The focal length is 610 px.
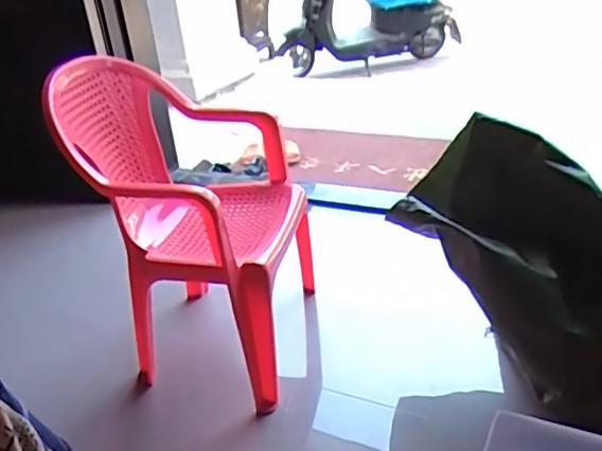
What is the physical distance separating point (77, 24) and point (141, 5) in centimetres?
33.7

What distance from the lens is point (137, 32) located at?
2.15 m

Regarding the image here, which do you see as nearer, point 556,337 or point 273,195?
point 556,337

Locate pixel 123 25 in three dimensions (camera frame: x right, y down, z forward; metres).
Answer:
(-0.625, -0.703, 2.132)

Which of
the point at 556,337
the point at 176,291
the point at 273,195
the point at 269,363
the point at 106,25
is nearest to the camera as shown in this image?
the point at 556,337

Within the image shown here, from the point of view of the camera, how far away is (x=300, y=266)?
1.71 metres

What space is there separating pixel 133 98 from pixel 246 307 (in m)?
0.57

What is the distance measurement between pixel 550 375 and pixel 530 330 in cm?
9.4

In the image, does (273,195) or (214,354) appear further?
(214,354)

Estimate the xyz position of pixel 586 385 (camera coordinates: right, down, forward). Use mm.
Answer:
(515, 289, 1092)

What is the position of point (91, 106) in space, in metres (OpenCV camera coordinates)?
(-0.449, -0.256, 1.299)

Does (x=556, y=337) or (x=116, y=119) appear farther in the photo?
(x=116, y=119)

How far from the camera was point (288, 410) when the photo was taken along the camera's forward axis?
200.1cm

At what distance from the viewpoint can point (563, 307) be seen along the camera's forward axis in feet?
3.49

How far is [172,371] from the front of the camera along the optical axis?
184.3 cm

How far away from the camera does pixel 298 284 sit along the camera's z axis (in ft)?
5.79

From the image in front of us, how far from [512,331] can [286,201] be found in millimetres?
605

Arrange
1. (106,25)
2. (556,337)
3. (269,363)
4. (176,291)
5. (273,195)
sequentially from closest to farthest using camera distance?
(556,337)
(269,363)
(273,195)
(176,291)
(106,25)

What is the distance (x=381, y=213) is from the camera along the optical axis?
81.43 inches

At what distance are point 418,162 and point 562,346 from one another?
164.6 centimetres

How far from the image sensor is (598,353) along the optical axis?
104.7 cm

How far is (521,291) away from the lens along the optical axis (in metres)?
1.09

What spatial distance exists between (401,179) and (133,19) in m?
1.33
